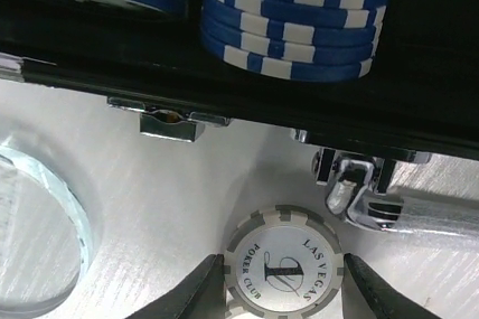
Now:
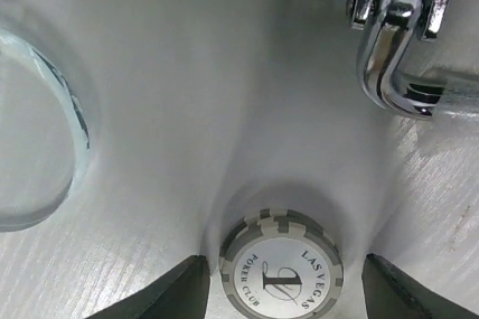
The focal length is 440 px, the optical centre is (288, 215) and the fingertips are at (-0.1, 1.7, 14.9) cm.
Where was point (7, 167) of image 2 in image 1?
[19, 264]
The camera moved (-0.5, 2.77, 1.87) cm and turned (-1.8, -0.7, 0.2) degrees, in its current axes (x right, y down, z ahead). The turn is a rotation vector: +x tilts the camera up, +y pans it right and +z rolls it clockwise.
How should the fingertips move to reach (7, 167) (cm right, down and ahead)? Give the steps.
Match in image 1: (19, 264)
Lens distortion: small
Without the rotation = (19, 264) rotated by (1.8, 0.7, -0.2) degrees = (27, 251)
Parallax in y = 251 − 167 = 84 px
Pixels from centre = 251 − 215 = 36 px
Depth = (focal length × move down − pixels from centre × move ahead) / parallax = (440 × 2.77 − 36 × 1.87) / 84 = (1218.8 − 67.32) / 84 = 1151.48 / 84 = 13.7 cm
Right of the camera ≈ -8.9 cm
Down from the camera ≈ -1.5 cm
Offset = (right, down, depth) − fingertips = (-8.9, -1.5, 13.7) − (-0.1, 1.7, 14.9) = (-8.8, -3.2, -1.2) cm
Between the fingers? no
